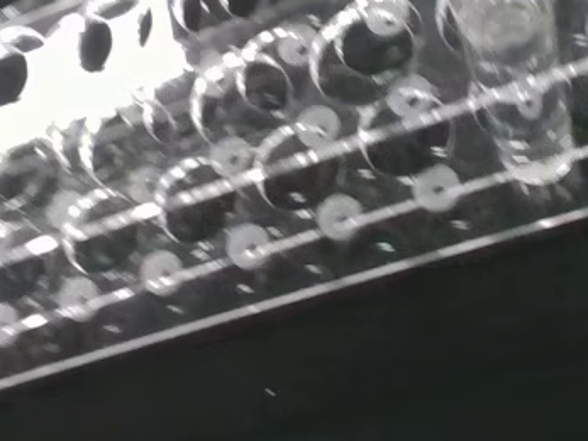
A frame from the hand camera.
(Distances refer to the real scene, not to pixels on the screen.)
The Euclidean distance from point [309, 265] to point [490, 273] measures 0.043 metres.
The distance from the camera to point [26, 72] minus the distance to point [563, 7] comes out to 0.049 metres.
The real-world distance between point [305, 392] and point [248, 119] is approximately 0.070 metres.
Of point [571, 375] and point [248, 119], the camera is farther from point [248, 119].
